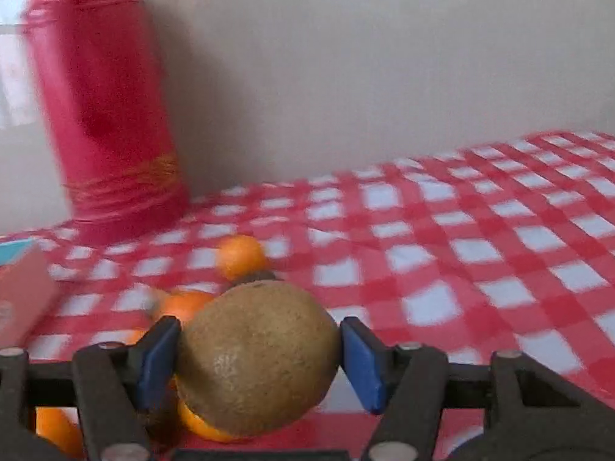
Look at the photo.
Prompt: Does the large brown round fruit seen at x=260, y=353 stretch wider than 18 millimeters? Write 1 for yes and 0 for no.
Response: 1

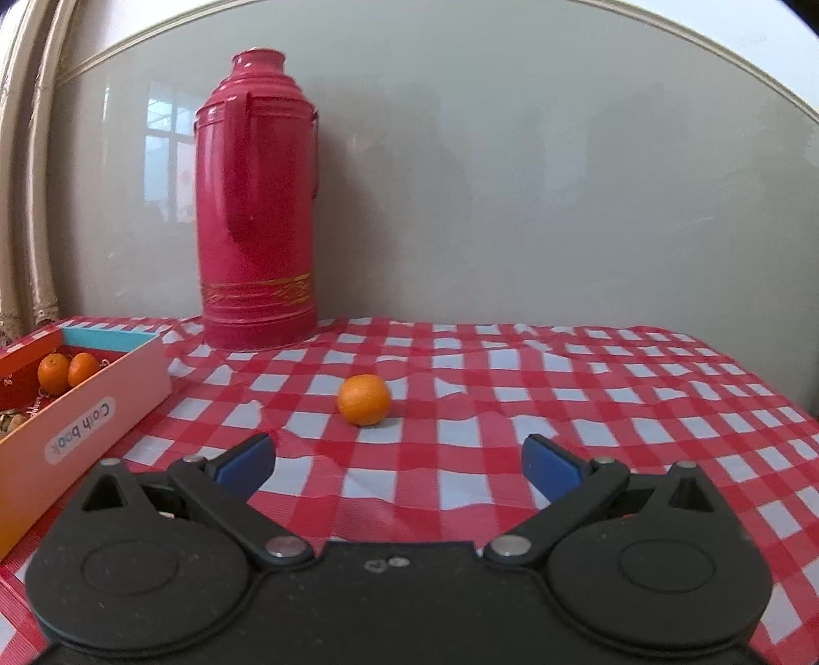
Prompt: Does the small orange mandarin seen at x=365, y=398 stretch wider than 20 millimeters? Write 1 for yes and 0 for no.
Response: 1

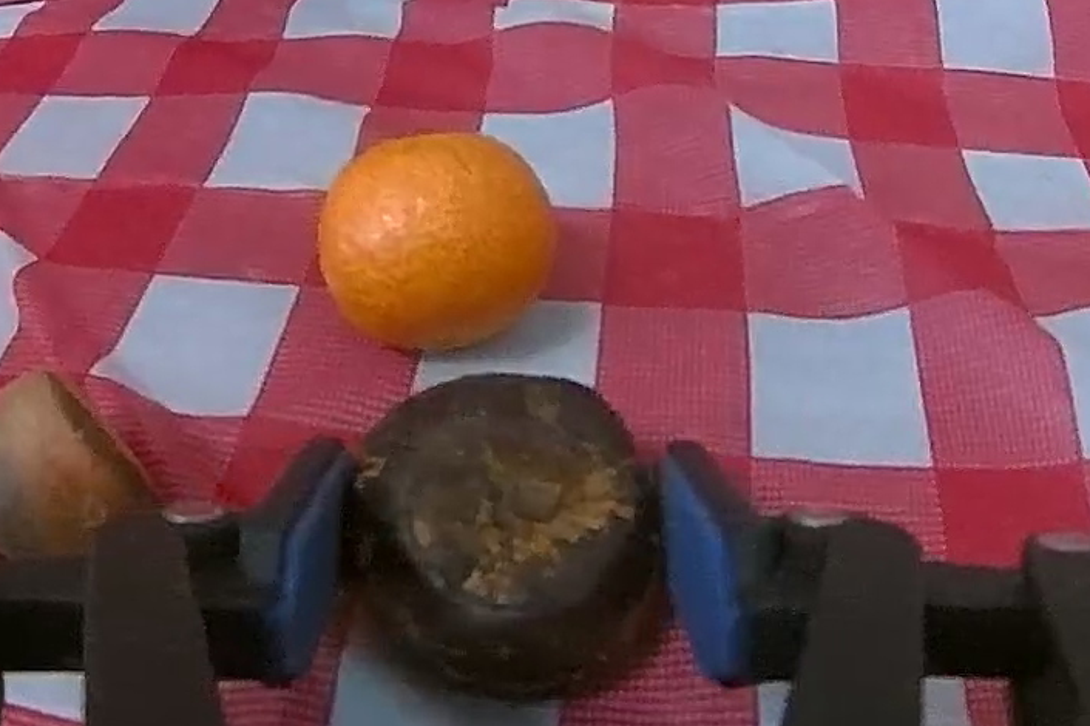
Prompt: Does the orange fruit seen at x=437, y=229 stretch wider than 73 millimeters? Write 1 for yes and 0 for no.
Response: 0

